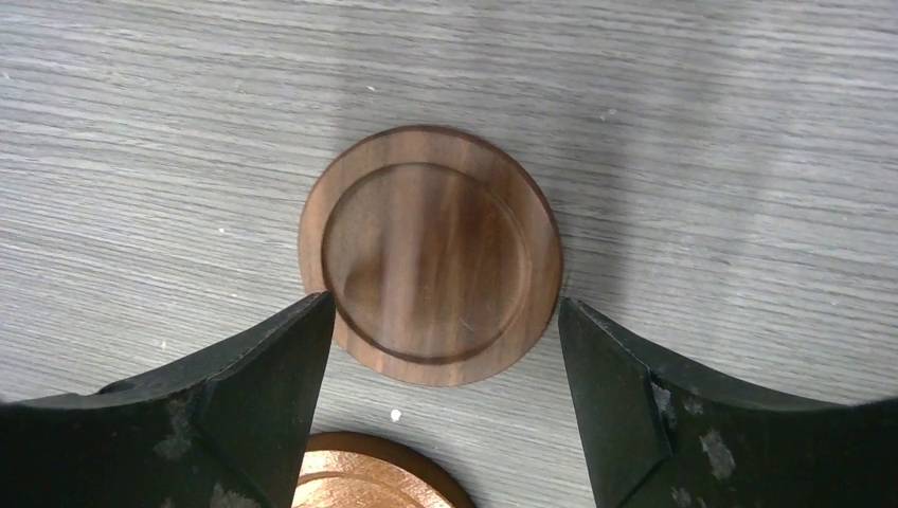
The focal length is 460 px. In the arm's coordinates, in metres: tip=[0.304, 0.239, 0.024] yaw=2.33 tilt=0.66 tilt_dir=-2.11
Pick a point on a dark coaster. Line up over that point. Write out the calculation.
Dark coaster: pixel (429, 268)
Spot straight below the gripper: (445, 302)
Error right in the picture ≈ -0.005 m
Error up in the picture ≈ 0.012 m
Picture right, in the arm's axes = (cos(yaw), sin(yaw)) = (cos(2.33), sin(2.33)) = (-0.688, 0.725)
Picture up, in the arm's axes = (-sin(yaw), cos(yaw)) = (-0.725, -0.688)
Move = error right × picture right + error up × picture up = -0.005 × (-0.688, 0.725) + 0.012 × (-0.725, -0.688) = (-0.005, -0.012) m
Target = tip + move = (0.304, 0.239) + (-0.005, -0.012) = (0.299, 0.227) m
Length of the move = √((-0.005)² + (-0.012)²) = 0.013 m
Lined up before the move (within 0.02 m)? 0.013 < 0.02, so yes
